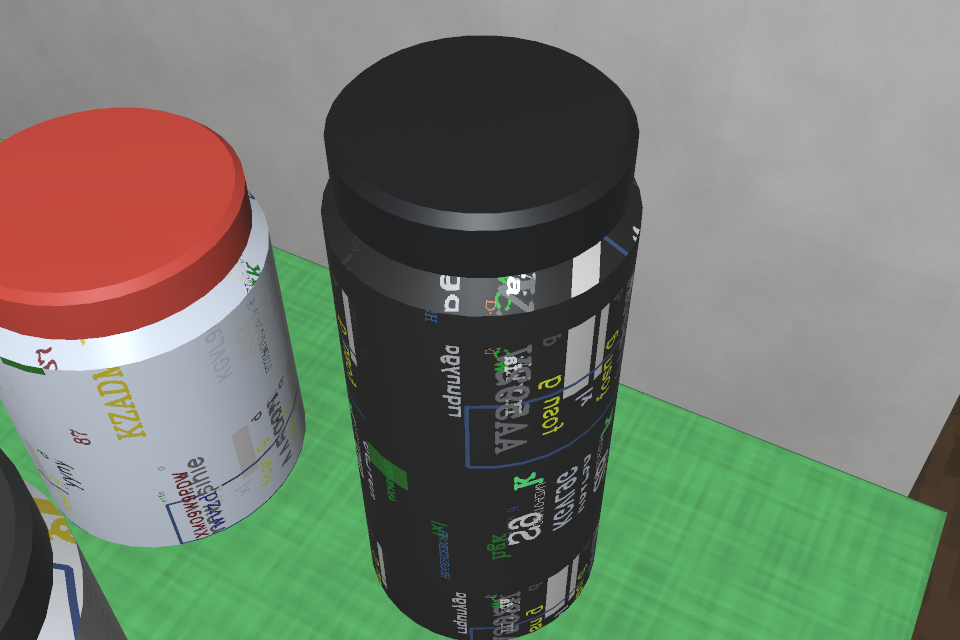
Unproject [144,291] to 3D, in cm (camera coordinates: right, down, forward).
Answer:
(-7.4, -0.6, 23.7)

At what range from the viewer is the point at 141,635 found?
0.288 metres

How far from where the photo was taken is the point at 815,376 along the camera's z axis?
0.567 metres

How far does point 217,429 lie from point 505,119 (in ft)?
0.411

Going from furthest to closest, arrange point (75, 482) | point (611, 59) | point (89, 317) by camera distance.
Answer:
1. point (611, 59)
2. point (75, 482)
3. point (89, 317)

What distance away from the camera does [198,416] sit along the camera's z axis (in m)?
0.268

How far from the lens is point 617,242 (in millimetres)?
199

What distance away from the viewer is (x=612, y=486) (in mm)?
320

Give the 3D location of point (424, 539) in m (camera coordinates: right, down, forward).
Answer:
(-0.013, 0.051, 0.249)

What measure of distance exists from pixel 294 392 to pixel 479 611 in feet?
0.278

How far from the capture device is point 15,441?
33.2 cm

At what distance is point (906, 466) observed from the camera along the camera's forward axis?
1.896 ft

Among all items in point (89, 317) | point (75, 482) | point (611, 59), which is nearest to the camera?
point (89, 317)

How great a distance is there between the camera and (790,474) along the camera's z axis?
32.3cm

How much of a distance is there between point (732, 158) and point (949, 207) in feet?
0.316

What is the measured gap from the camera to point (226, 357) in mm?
263

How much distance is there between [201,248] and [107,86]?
51.3cm

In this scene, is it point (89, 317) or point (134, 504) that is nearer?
point (89, 317)

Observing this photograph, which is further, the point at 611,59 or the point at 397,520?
the point at 611,59

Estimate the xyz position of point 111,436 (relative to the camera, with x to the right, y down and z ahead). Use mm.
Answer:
(-90, 28, 262)

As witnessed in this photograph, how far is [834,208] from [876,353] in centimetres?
8.8

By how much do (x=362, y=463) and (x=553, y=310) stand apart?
8.0cm
